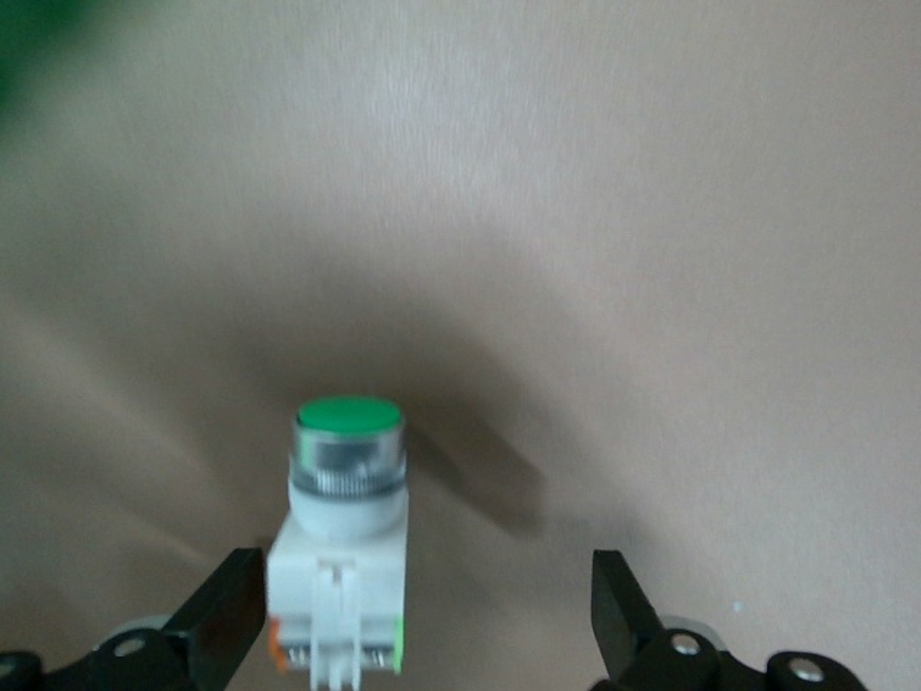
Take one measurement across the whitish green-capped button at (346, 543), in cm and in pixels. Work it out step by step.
Physical size ≈ 2.8 cm
Edges: (275, 541), (406, 546)
Size in pixels = √((406 − 275)² + (546 − 541)²) = 131 px
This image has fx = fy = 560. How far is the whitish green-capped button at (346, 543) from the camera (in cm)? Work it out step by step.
Depth = focal length × physical size / size in pixels = 560 × 2.8 / 131 = 12.0 cm
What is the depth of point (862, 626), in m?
0.18
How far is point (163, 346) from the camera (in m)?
0.14
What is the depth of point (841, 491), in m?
0.17
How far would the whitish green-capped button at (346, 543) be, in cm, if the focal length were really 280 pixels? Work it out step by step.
Depth = focal length × physical size / size in pixels = 280 × 2.8 / 131 = 6.0 cm
